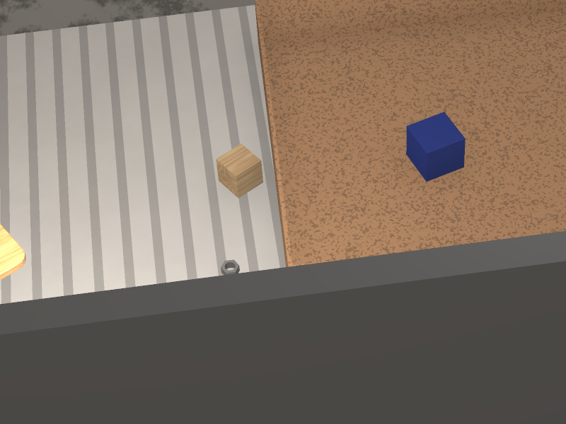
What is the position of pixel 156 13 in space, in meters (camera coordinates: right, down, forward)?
(-0.161, -0.252, 2.030)

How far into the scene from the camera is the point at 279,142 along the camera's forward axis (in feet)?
5.624

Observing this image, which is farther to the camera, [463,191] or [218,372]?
[463,191]

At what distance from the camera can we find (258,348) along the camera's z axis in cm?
85.0

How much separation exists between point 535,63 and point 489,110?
0.092 meters

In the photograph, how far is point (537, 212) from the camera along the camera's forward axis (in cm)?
163.0

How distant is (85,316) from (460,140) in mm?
879

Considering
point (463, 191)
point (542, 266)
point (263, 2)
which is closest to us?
point (542, 266)

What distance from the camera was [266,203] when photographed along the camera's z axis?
166.1cm

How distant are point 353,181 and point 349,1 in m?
0.235

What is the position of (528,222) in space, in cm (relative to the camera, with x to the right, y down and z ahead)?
(24.9, 1.1, 162.1)

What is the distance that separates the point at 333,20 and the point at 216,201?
279 mm

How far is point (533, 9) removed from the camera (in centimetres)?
182.3

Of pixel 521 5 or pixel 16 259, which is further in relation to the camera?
pixel 521 5

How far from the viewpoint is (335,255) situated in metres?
1.606

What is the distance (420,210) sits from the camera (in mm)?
1640

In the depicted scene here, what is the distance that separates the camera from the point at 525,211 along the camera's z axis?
1.632m
